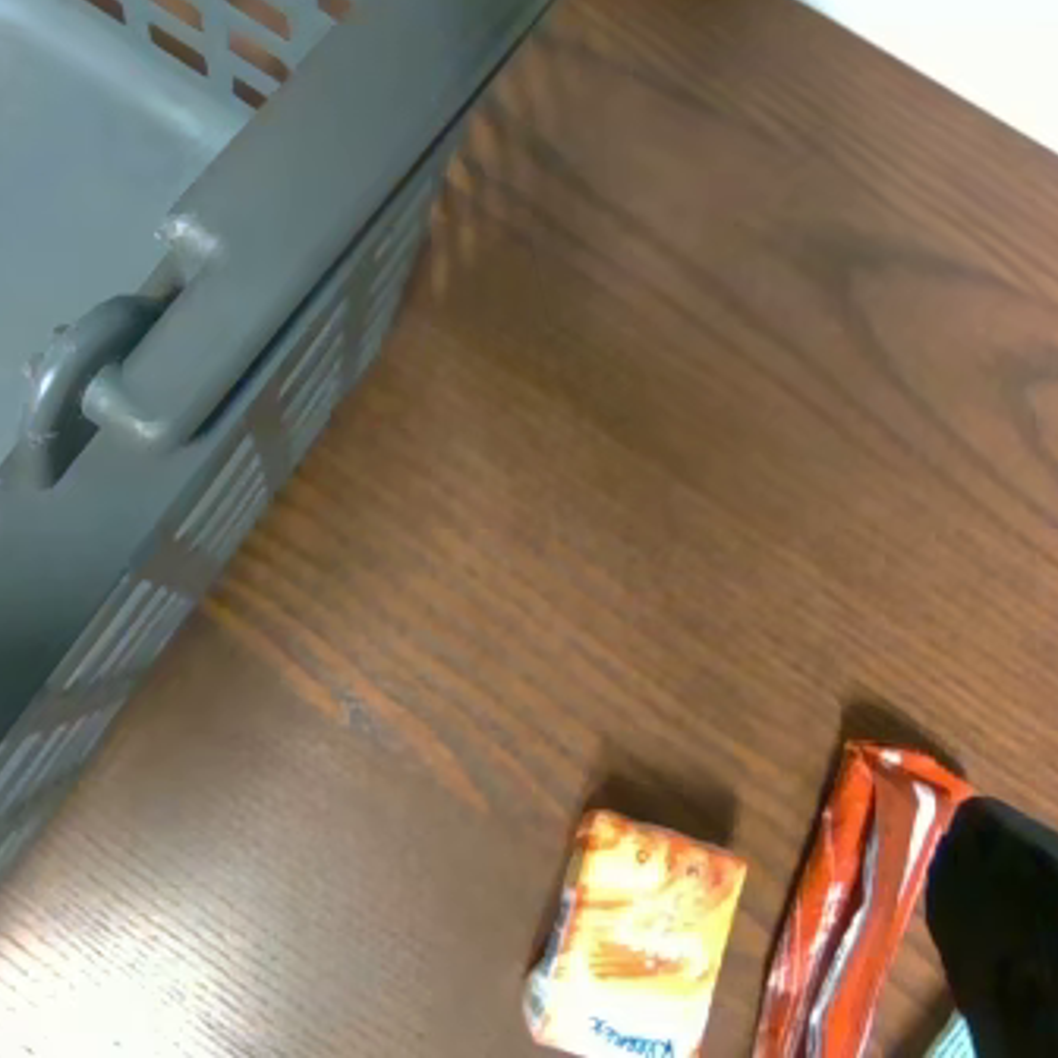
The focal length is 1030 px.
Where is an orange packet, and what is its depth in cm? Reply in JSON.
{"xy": [625, 977], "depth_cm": 32.1}
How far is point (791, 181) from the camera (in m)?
0.414
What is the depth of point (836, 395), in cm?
39.7
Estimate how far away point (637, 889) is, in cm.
32.7
